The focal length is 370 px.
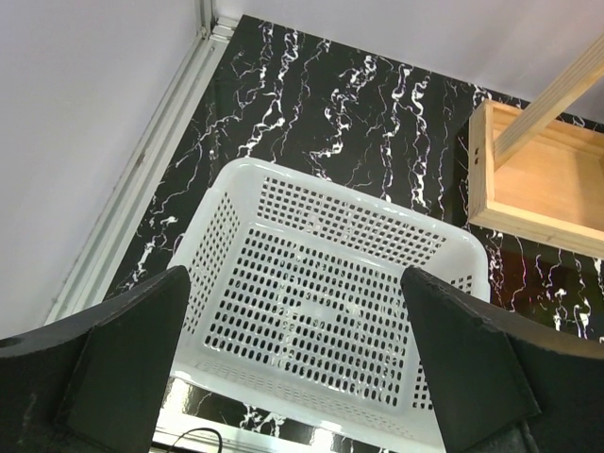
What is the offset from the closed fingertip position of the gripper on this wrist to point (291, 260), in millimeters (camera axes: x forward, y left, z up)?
(369, 15, -24)

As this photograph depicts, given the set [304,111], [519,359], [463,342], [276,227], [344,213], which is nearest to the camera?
[519,359]

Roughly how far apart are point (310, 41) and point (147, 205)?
46.0cm

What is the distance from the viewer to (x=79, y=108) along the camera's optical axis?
1.447 feet

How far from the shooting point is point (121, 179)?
22.80 inches

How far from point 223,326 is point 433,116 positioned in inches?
21.07

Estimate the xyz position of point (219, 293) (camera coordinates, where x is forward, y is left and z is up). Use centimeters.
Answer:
(48.3, 11.0, -8.3)

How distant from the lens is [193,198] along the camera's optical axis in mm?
541

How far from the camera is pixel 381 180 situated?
0.61m

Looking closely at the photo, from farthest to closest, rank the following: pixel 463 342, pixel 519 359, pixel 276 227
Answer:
pixel 276 227 > pixel 463 342 > pixel 519 359

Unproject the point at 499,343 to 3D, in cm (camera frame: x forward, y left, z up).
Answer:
(8.1, -4.4, -2.5)

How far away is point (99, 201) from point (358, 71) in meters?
0.52

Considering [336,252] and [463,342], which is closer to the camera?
[463,342]

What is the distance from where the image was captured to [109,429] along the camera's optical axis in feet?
0.28

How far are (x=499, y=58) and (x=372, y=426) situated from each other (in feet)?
2.27

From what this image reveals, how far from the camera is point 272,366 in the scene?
455 millimetres

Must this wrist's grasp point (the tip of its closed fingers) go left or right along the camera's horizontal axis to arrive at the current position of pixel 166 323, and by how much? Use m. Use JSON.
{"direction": "left", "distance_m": 0.044}

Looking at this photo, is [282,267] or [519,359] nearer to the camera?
[519,359]

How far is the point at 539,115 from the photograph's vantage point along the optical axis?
51.3 cm

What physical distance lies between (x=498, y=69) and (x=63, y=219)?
79.6 cm

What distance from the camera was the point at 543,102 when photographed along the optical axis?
0.51 m

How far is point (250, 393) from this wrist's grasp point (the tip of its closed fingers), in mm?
246

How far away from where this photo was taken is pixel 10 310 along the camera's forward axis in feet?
1.38

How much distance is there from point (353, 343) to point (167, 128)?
17.24 inches

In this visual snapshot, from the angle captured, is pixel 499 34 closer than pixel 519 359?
No

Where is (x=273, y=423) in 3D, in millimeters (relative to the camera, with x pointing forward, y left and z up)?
(434, 36, -229)

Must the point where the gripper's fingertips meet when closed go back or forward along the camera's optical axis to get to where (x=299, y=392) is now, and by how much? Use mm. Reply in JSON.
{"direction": "forward", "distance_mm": 270}
